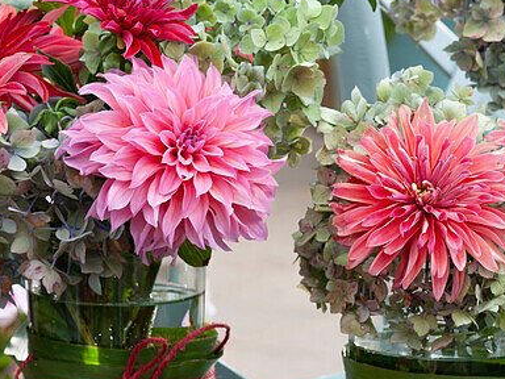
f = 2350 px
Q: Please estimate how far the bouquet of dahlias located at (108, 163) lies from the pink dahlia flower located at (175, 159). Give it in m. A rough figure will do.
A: My estimate is 0.03 m.
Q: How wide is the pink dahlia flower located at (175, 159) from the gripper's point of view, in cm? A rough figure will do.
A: It measures about 11 cm.
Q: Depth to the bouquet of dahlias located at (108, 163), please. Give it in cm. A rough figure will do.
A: 114 cm from the camera.
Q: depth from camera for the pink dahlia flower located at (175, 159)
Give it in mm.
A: Approximately 1133 mm.
